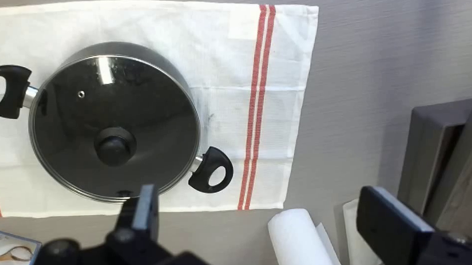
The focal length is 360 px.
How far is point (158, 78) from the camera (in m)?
0.49
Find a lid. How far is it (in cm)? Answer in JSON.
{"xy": [113, 123], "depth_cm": 50.8}
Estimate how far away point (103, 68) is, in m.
0.48
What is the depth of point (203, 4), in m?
0.55
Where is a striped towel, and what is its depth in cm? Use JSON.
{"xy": [237, 46], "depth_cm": 58.0}
